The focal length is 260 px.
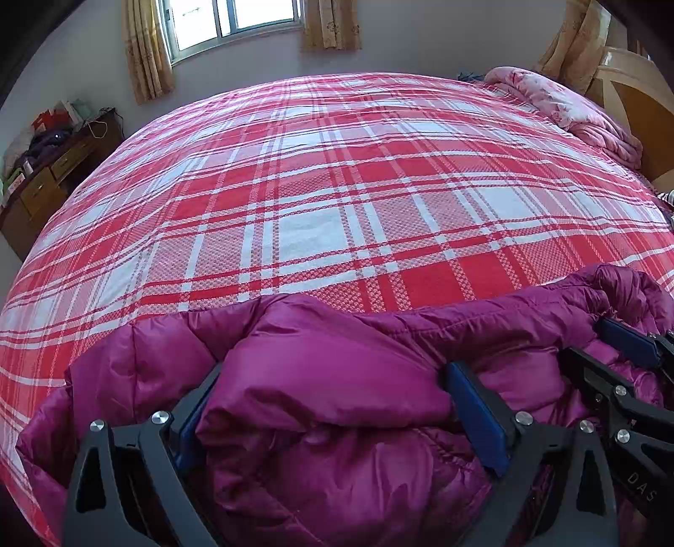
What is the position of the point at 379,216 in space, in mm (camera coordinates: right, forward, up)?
(26, 165, 48)

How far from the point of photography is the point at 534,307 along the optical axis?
0.339ft

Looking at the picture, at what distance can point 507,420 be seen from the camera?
0.063 metres

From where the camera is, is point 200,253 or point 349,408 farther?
point 200,253

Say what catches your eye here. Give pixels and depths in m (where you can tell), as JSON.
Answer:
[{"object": "magenta puffer jacket", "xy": [337, 463], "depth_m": 0.071}, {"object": "cluttered wooden desk", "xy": [51, 177]}, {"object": "folded pink quilt", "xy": [569, 105]}, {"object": "wooden headboard", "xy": [632, 93]}]

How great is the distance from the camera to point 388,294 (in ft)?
0.422

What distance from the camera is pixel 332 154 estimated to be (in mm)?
226

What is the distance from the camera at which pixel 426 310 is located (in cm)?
10.7

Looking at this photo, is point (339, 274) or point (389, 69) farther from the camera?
point (389, 69)

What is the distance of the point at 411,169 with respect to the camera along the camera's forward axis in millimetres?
201

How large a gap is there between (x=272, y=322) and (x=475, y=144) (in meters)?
0.299

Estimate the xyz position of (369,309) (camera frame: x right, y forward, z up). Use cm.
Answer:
(1.4, 12.5, -0.9)

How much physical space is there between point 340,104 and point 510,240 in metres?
0.377

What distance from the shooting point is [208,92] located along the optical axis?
4.055 ft

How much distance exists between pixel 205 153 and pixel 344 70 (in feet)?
5.302

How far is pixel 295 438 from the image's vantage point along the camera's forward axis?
7.5 cm

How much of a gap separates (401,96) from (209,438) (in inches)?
22.79

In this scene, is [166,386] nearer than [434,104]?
Yes
